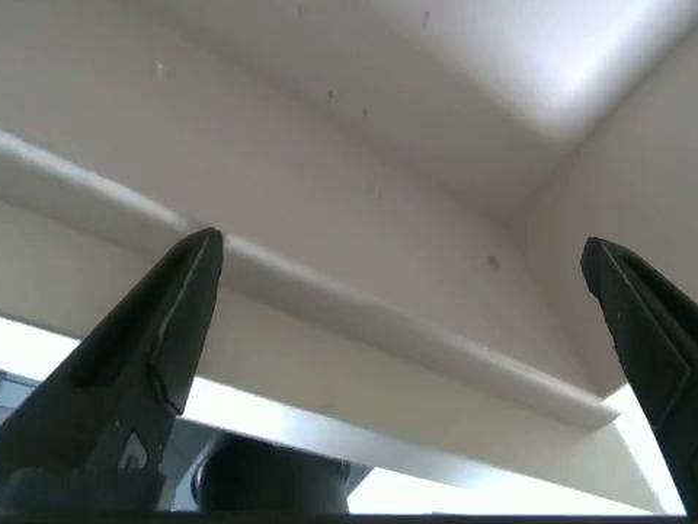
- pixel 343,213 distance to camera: 0.184 m
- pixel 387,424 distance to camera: 0.141 m
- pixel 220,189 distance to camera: 0.152 m
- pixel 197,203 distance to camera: 0.141 m
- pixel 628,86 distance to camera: 0.237 m
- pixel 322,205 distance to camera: 0.180 m
